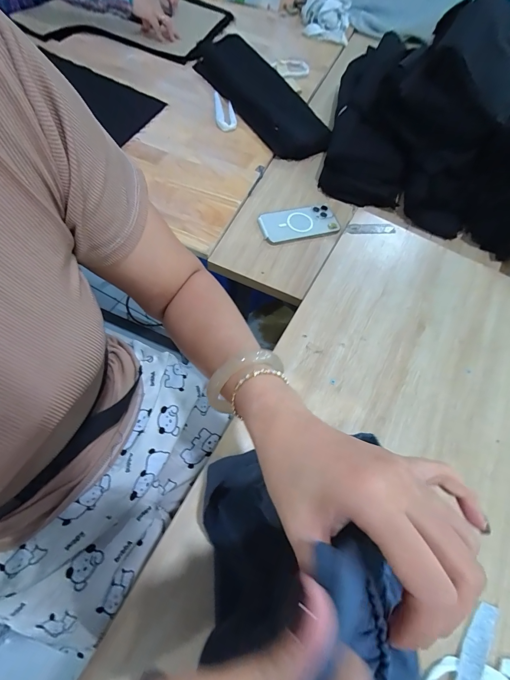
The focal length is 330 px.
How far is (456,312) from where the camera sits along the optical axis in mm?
547

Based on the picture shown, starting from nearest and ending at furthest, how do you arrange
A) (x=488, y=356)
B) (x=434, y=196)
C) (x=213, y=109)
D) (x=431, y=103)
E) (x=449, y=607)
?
(x=449, y=607)
(x=488, y=356)
(x=431, y=103)
(x=434, y=196)
(x=213, y=109)

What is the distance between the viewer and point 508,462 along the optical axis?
18.02 inches

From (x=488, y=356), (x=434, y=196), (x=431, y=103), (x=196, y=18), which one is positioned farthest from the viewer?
(x=196, y=18)

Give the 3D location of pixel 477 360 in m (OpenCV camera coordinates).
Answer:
(0.355, 0.032, 0.521)

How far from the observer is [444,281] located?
583 millimetres

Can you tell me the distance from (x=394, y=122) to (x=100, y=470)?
2.630 feet

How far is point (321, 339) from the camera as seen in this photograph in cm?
51.4

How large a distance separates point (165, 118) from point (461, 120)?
650 millimetres

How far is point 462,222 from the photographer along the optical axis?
0.71 meters

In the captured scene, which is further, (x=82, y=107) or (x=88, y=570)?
(x=88, y=570)

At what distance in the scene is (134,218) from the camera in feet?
0.87

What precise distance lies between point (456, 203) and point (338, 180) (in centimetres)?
26.0

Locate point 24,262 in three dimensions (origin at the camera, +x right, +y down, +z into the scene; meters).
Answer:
(-0.143, -0.048, 0.202)

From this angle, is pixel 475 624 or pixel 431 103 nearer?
pixel 475 624

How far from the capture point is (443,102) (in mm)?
630

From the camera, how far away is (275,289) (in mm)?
604

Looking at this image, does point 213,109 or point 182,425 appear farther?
point 213,109

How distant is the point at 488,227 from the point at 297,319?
1.609 ft

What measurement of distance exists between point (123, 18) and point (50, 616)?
1235mm

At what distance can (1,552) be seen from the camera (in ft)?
1.09

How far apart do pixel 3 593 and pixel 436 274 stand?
75.2cm

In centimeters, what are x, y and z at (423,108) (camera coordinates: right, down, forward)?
(33.5, -46.1, 65.0)
